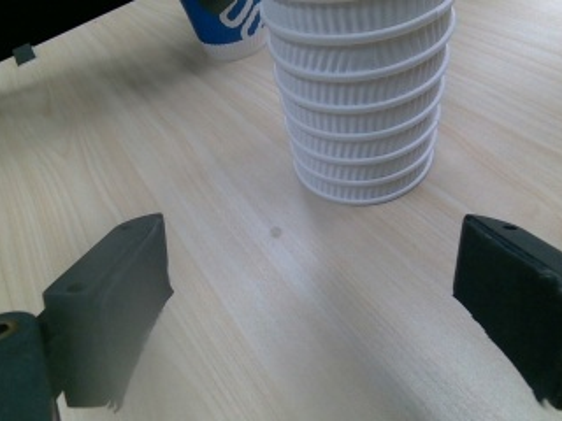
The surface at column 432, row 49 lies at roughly 142 millimeters from the camera.
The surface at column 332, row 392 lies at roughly 147 millimeters from the camera.
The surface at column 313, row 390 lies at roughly 149 millimeters from the camera.
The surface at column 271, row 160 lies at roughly 235 millimeters from the camera.
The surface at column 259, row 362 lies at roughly 159 millimeters from the camera.
